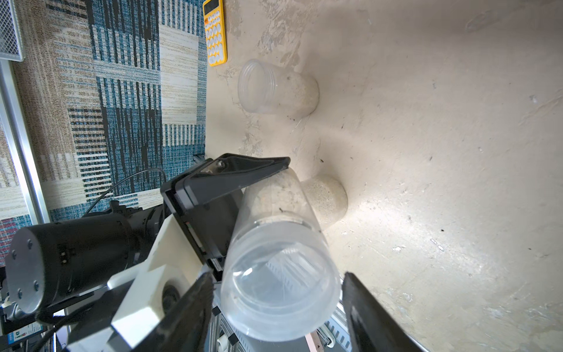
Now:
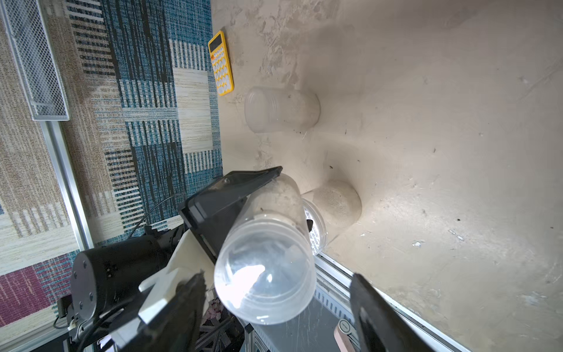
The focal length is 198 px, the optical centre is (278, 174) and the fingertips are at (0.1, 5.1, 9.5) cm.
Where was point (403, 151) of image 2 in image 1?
[398, 155]
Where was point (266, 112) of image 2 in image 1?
[263, 91]
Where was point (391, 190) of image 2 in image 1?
[380, 192]
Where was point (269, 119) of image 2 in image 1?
[264, 99]
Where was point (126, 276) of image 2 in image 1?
[87, 262]
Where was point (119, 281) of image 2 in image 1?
[77, 268]
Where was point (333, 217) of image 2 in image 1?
[318, 212]
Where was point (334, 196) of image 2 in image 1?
[322, 191]
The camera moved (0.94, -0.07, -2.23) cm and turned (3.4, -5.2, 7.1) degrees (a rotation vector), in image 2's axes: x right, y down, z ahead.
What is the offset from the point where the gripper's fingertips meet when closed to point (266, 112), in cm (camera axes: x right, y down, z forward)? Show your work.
Match in image 1: (263, 91)
Lens distortion: small
Corrected for the turn = (263, 91) rotated by (-3.4, 5.2, -7.1) degrees = (272, 106)
Parallax in x = 272 - 266 = 6 px, too small to triangulate
Depth ≈ 28.8 cm
Right of the camera ≈ -1.7 cm
Down from the camera ≈ -8.4 cm
From the fingertips = (right, down, depth) - fingertips = (-1.7, -8.4, 28.8) - (0.1, 5.1, 9.5) = (-1.8, -13.5, 19.3) cm
Between the fingers? no
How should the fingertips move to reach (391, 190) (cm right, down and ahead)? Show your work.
Match in image 1: (380, 192)
Lens distortion: small
Corrected for the turn = (380, 192) rotated by (-3.4, 5.2, -7.1) degrees = (407, 190)
Parallax in x = 407 - 391 = 16 px
Pixels from centre = 407 - 278 = 129 px
Depth = (focal length × move right - pixels from centre × move ahead) / parallax = (198 × 0.94 - 129 × (-2.23)) / 16 = (186.12 - (-287.67)) / 16 = 473.79 / 16 = 29.6 cm
Right of the camera ≈ 16.9 cm
Down from the camera ≈ 2.2 cm
From the fingertips = (right, down, depth) - fingertips = (16.9, 2.2, 29.6) - (0.1, 5.1, 9.5) = (16.8, -2.9, 20.1) cm
Between the fingers? no
